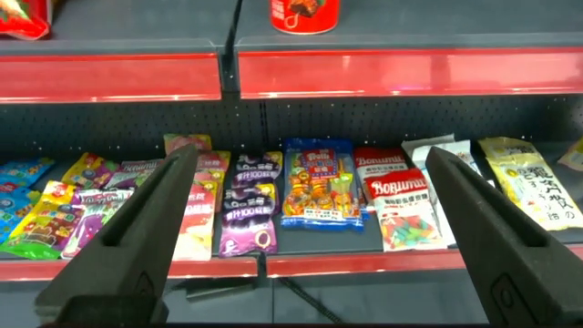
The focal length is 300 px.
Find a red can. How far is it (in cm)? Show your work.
Position in the image: (301, 16)
Edges: (271, 17), (338, 17)
Size in pixels = 338 - 271 = 67 px
Actual size ≈ 6.8 cm
Depth = focal length * actual size / size in pixels = 300 * 6.8 / 67 = 30.4 cm
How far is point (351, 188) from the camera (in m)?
0.63
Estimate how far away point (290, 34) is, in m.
0.29
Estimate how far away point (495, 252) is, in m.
0.09
